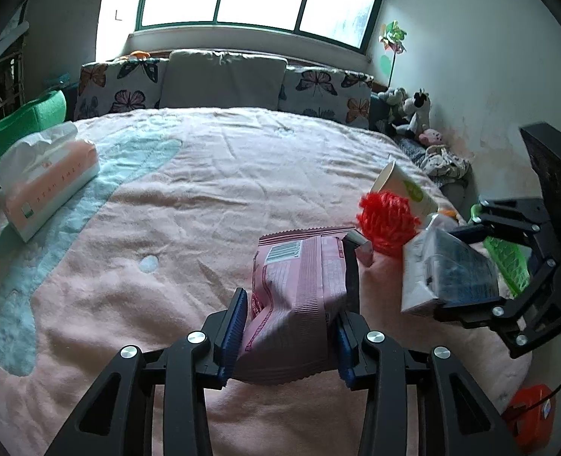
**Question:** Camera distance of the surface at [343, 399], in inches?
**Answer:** In this image, the depth of the surface at [343, 399] is roughly 4.9 in.

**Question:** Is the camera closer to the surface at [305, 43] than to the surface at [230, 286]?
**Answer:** No.

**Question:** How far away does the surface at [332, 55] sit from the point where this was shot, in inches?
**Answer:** The surface at [332, 55] has a depth from the camera of 60.9 in.

